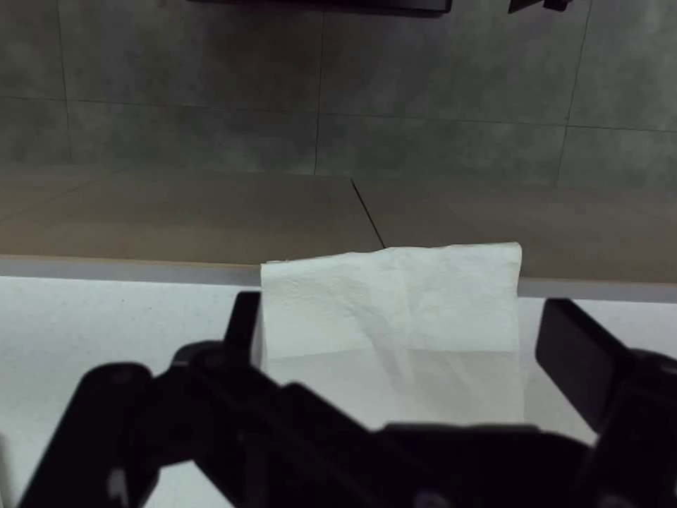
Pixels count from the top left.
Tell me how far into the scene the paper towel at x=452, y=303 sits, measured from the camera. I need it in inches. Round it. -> 17 inches
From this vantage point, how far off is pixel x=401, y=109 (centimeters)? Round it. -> 126 centimeters
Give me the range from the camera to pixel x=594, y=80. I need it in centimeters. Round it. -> 128 centimeters
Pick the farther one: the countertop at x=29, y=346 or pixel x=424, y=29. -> pixel x=424, y=29
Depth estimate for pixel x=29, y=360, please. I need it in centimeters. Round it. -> 44 centimeters
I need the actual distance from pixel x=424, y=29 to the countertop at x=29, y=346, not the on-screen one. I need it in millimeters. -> 1081 millimeters
